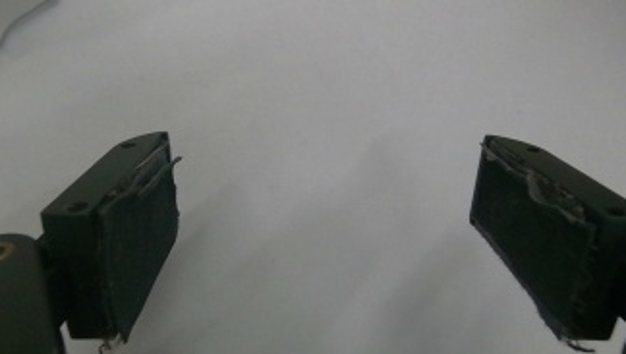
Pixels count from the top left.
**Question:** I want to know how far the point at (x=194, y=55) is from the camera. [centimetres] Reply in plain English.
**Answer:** The distance between the lens and the point at (x=194, y=55) is 14.7 centimetres.

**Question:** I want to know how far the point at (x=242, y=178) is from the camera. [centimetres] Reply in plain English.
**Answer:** The distance between the lens and the point at (x=242, y=178) is 12.8 centimetres.

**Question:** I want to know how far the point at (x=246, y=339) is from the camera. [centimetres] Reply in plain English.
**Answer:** The distance between the lens and the point at (x=246, y=339) is 10.8 centimetres.

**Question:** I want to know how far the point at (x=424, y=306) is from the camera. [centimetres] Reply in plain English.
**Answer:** The distance between the lens and the point at (x=424, y=306) is 12.1 centimetres.

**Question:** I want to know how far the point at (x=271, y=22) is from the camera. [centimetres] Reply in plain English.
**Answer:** The distance between the lens and the point at (x=271, y=22) is 16.1 centimetres.

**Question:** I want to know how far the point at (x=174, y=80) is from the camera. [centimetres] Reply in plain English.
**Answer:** The distance between the lens and the point at (x=174, y=80) is 14.0 centimetres.

